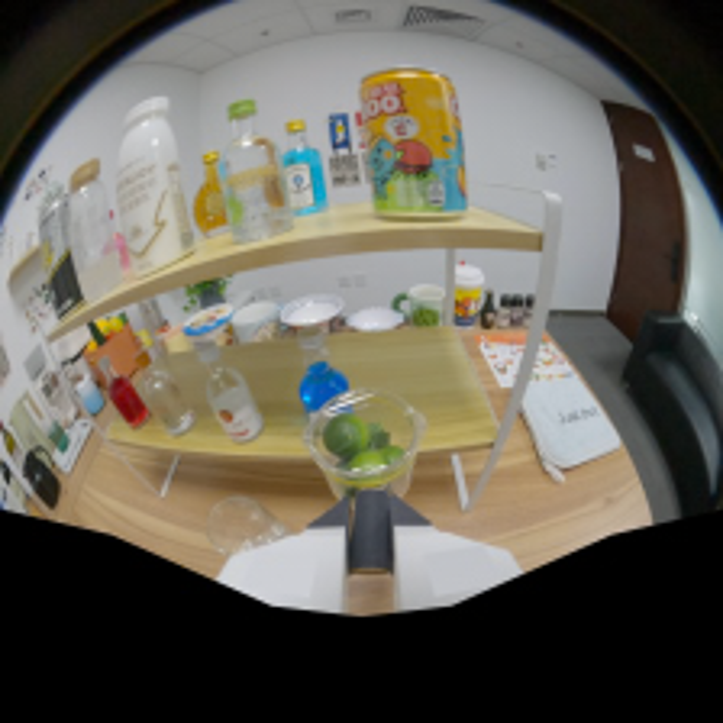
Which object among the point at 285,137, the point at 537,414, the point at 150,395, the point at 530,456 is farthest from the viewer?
the point at 285,137

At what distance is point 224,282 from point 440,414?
1408mm

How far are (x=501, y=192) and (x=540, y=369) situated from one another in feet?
5.673

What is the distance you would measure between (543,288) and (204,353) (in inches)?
9.20

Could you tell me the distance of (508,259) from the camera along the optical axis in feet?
6.095

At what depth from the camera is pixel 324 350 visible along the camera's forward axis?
0.653 feet

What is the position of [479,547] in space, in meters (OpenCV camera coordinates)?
(0.037, 0.058, 0.069)

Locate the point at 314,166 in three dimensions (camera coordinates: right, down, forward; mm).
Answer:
(-41, -172, 199)

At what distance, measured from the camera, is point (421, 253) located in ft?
6.171

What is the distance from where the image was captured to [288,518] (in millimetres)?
330

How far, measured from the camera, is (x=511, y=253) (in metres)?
1.827

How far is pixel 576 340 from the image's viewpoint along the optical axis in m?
1.749

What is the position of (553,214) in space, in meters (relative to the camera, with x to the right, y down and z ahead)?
(0.096, -0.075, 0.101)

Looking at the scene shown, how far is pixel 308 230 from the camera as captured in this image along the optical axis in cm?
14.1

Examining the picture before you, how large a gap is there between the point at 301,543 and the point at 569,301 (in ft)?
9.175

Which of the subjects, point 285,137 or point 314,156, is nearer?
point 314,156

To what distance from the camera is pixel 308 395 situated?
21.1cm

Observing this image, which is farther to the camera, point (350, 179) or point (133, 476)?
point (350, 179)

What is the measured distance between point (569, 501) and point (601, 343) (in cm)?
221.9

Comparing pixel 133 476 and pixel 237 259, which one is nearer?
pixel 237 259

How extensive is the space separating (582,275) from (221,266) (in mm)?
2785

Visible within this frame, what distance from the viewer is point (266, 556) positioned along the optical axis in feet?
0.224

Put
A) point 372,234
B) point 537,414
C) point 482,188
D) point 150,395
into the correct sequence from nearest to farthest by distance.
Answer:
1. point 372,234
2. point 150,395
3. point 537,414
4. point 482,188
